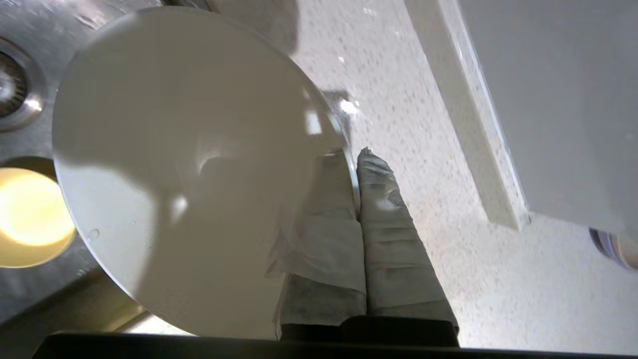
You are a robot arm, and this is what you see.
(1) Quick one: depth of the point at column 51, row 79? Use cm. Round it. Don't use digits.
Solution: Forty-three centimetres.
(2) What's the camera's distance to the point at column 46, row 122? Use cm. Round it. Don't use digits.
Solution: Forty-three centimetres.
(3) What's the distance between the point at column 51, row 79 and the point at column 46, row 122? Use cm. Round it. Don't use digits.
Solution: Six centimetres.
